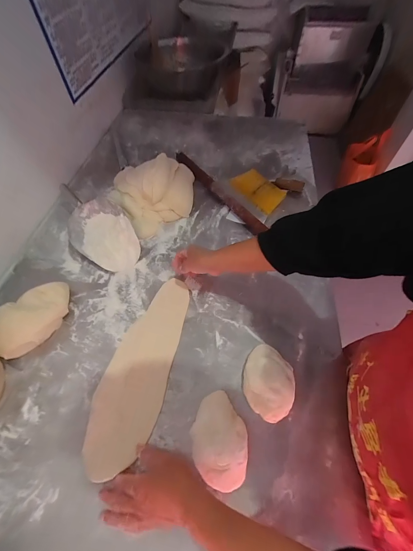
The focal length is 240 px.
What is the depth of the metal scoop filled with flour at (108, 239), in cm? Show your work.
Endpoints: (104, 198), (104, 269)
Real size ~ 18.3 cm
Size in the image = 269 - 198 = 71 px
Depth = focal length * real size / size in the image = 240 * 18.3 / 71 = 61.9 cm
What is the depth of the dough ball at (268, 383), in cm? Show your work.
Endpoints: (267, 344), (268, 422)
Real size ~ 14.3 cm
Size in the image = sqrt((268 - 267)**2 + (422 - 344)**2) = 78 px
Depth = focal length * real size / size in the image = 240 * 14.3 / 78 = 44.0 cm
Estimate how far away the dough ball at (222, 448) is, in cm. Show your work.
Endpoints: (219, 390), (219, 492)
Real size ~ 16.7 cm
Size in the image = 492 - 390 = 102 px
Depth = focal length * real size / size in the image = 240 * 16.7 / 102 = 39.3 cm
